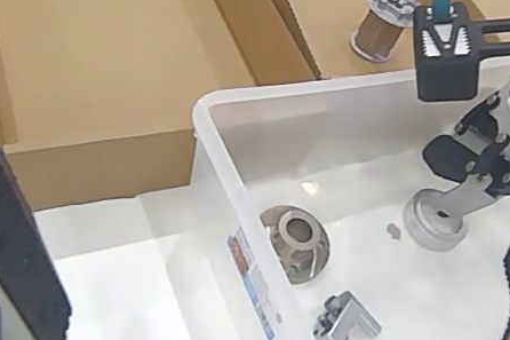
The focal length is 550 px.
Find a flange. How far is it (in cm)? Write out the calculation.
Location: (297, 237)
Edges: (283, 205), (316, 276)
Size in pixels = √((316 − 283)² + (276 − 205)²) = 78 px
True size ≈ 5.3 cm
Depth = focal length × true size / size in pixels = 550 × 5.3 / 78 = 37.4 cm
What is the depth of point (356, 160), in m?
0.45
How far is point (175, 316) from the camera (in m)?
0.34
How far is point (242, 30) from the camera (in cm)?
48.4
